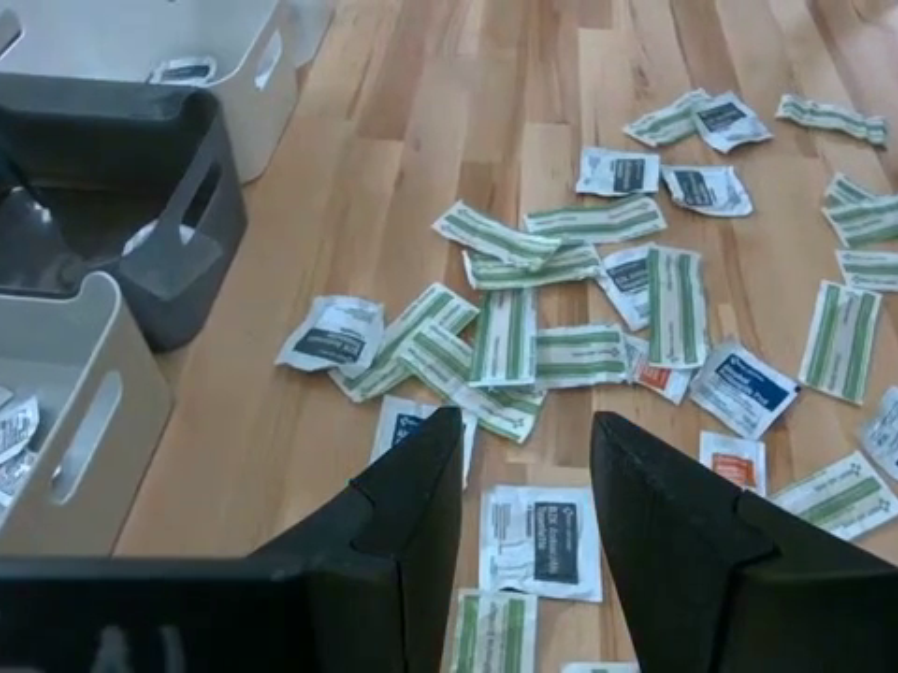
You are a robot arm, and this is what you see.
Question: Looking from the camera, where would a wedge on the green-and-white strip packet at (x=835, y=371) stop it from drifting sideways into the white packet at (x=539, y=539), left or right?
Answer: left

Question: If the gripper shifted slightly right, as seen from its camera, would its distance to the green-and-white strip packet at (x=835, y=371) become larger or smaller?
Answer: smaller

